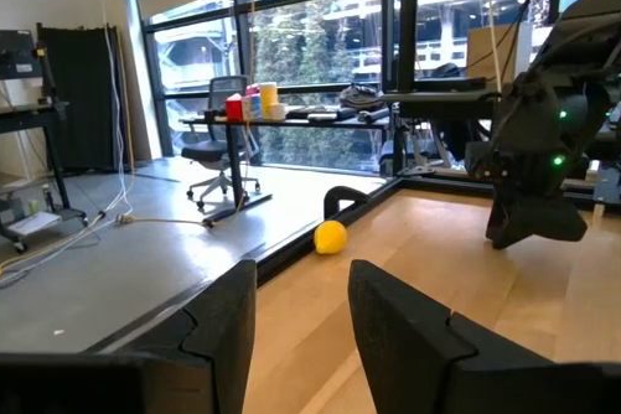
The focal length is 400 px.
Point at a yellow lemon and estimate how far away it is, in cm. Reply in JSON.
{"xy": [330, 232], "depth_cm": 52.3}
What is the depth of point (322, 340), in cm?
36.5
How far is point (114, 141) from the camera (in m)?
3.818
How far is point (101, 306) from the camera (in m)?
1.789
